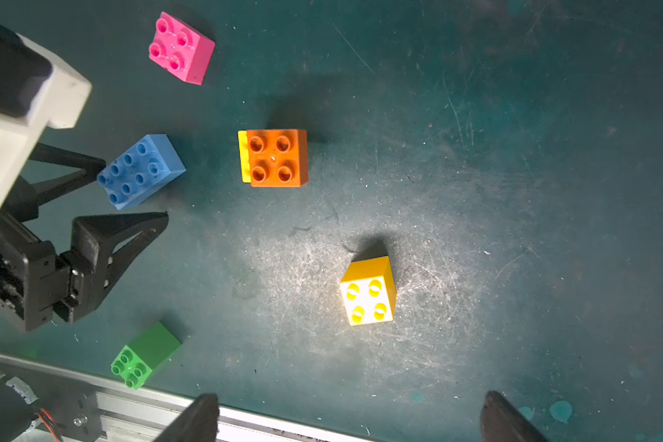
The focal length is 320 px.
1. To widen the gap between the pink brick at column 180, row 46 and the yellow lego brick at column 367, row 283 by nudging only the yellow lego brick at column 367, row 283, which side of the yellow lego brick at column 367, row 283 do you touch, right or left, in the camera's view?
left
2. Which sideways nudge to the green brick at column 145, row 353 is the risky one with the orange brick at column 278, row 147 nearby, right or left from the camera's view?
right
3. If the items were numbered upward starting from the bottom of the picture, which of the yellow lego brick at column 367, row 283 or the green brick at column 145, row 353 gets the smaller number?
the green brick
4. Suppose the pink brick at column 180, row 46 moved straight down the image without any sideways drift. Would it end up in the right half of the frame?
no
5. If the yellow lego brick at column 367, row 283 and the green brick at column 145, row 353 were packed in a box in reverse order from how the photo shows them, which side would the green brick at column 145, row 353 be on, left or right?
right
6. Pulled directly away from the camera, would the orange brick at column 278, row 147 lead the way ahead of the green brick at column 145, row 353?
no
